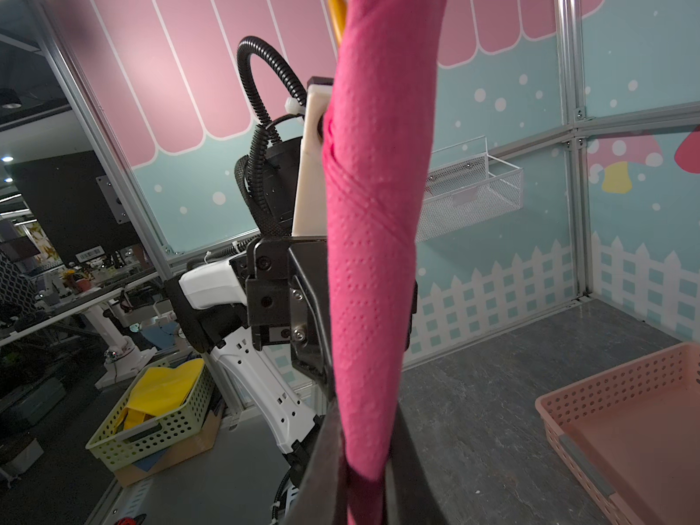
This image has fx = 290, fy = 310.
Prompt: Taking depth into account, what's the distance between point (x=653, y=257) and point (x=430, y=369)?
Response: Estimated: 546 millimeters.

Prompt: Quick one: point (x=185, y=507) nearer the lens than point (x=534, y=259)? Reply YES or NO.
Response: YES

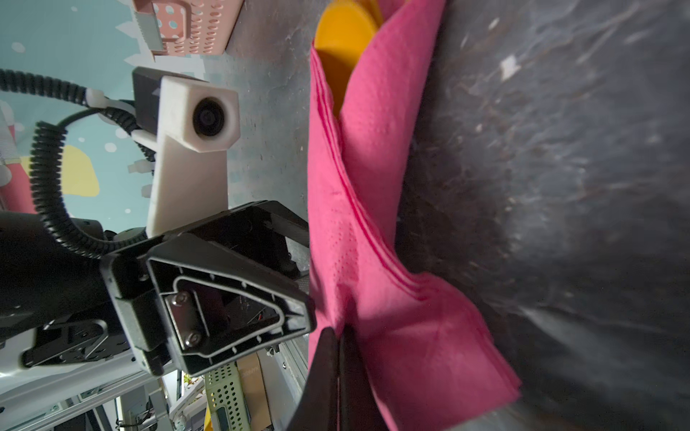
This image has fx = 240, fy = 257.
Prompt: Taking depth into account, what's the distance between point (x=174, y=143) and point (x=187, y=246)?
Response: Estimated: 52 millimeters.

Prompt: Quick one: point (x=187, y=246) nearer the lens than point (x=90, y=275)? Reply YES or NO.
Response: YES

